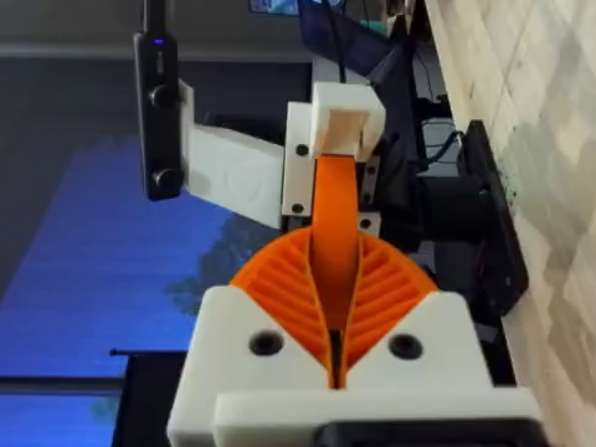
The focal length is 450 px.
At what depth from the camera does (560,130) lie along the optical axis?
320 millimetres

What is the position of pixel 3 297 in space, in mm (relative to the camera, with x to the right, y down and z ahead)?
(-1850, 464, 2962)

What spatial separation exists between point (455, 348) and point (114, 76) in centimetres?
405.3

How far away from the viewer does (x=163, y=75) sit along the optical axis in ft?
1.114

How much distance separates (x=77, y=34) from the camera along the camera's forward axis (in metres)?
3.772

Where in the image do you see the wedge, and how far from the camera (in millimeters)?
[335,211], 168 millimeters

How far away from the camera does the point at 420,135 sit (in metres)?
0.902

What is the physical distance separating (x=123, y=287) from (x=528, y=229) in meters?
2.887

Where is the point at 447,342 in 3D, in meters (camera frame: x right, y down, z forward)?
(0.036, 0.029, 0.109)

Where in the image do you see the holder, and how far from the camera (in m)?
(335, 124), 0.232 m

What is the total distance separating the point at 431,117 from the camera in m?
1.048

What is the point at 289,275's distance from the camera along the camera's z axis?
0.140 m

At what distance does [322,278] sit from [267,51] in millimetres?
4143

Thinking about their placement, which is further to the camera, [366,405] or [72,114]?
[72,114]

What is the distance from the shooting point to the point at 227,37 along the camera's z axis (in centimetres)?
400.2

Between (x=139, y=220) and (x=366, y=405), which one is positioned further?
(x=139, y=220)

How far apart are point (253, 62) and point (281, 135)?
157.70 inches

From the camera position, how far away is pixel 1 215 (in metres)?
3.215

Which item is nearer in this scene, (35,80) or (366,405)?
(366,405)
